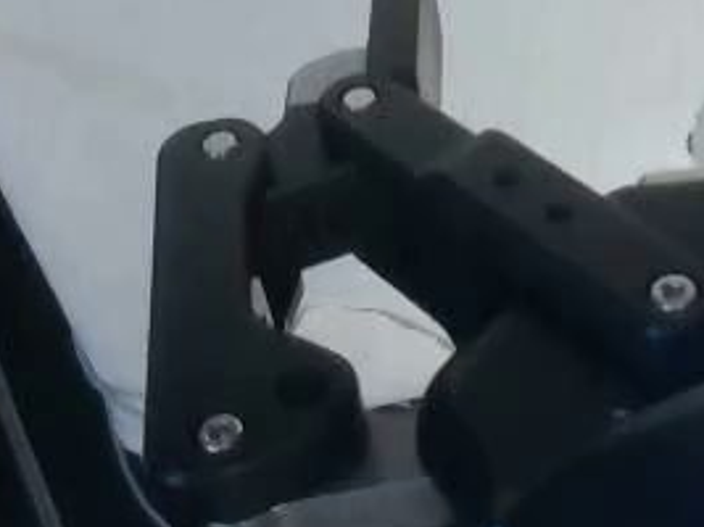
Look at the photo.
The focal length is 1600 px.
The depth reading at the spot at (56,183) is eighty-four centimetres.
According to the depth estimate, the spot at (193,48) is seventy-five centimetres from the camera.
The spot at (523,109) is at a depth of seventy-six centimetres.
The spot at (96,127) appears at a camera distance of eighty centimetres.
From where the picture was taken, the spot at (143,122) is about eighty centimetres away.
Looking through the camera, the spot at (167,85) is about seventy-seven centimetres away.
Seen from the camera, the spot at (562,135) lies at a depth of seventy-seven centimetres.
